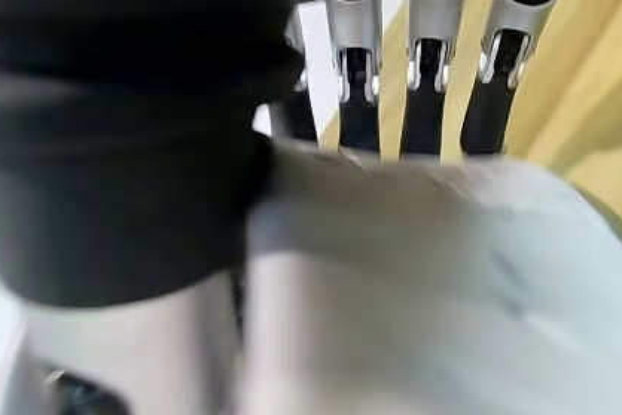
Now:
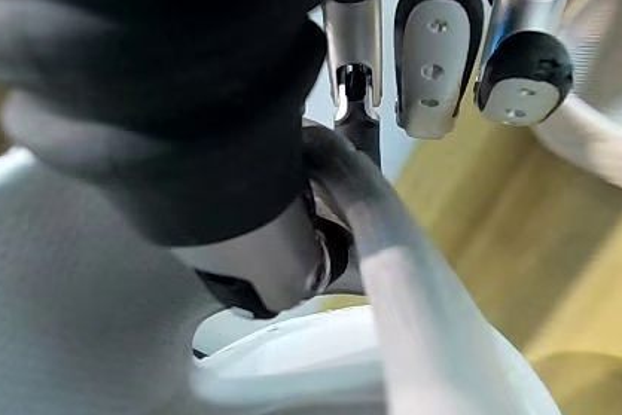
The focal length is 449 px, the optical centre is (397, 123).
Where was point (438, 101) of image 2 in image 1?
moved
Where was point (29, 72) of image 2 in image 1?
on the gripper
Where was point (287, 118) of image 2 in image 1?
on the gripper
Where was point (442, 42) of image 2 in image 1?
moved
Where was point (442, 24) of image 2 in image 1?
moved
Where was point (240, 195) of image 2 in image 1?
on the gripper
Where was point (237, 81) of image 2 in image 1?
on the gripper
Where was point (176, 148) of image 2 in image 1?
on the gripper
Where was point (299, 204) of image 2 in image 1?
on the gripper
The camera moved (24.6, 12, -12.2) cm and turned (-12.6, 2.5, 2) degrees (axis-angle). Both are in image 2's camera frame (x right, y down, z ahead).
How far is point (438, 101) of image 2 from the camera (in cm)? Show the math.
Match in image 1: it moved, so can't triangulate
Estimated depth ≈ 11.8 cm
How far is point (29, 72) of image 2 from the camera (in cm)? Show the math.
Match in image 1: it moves with the camera, so can't triangulate
Estimated depth ≈ 4.6 cm
